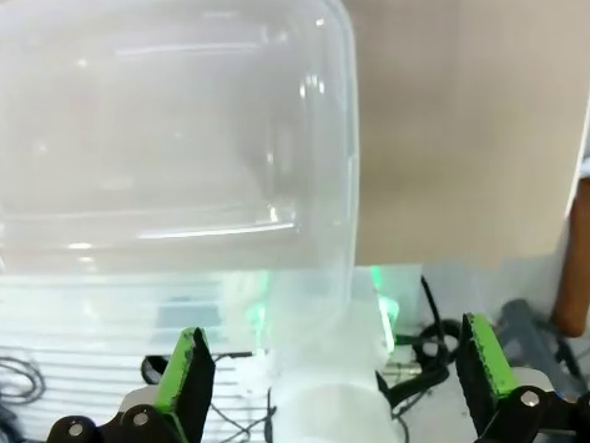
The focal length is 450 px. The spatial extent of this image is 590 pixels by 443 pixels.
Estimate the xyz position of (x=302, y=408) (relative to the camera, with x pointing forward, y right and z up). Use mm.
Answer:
(358, 5, -156)

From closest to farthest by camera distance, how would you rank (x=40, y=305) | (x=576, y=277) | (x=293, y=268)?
1. (x=293, y=268)
2. (x=40, y=305)
3. (x=576, y=277)

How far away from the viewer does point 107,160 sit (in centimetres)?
31.0

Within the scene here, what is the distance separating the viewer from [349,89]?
11.13 inches

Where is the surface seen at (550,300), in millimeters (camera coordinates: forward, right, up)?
(1460, 932, -288)

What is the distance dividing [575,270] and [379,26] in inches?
56.72

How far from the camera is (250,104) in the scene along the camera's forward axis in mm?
293

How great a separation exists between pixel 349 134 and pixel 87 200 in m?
0.20

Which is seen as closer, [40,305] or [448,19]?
[448,19]

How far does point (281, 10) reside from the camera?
0.863ft

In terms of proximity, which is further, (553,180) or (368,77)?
(553,180)

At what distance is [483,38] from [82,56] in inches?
10.67

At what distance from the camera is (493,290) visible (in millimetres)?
1428

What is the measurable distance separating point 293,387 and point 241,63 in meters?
0.27

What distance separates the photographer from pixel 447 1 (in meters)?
0.26

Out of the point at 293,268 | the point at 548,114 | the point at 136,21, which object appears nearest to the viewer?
the point at 136,21

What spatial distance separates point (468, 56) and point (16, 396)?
2.718 ft

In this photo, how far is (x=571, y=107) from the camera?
0.29 meters

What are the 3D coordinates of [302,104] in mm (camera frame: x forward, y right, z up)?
(293, 4, 77)

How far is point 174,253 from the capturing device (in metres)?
0.35

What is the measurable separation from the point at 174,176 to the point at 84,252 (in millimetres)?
109

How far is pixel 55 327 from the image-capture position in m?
0.57

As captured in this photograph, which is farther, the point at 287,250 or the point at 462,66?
the point at 287,250
